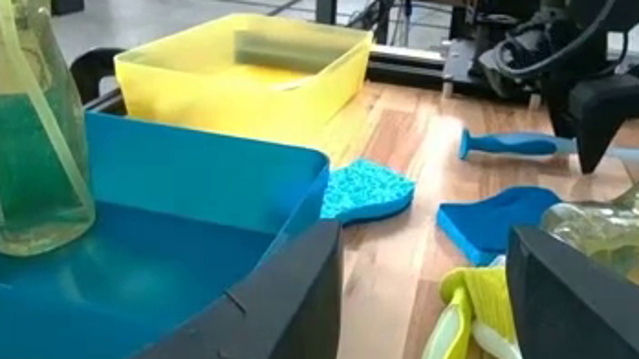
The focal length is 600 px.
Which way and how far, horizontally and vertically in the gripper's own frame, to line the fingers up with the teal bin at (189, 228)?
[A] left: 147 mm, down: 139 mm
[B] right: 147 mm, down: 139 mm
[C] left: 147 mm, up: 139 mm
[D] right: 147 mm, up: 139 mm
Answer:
A
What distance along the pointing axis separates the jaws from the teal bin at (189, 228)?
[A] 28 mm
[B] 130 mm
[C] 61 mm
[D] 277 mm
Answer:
D
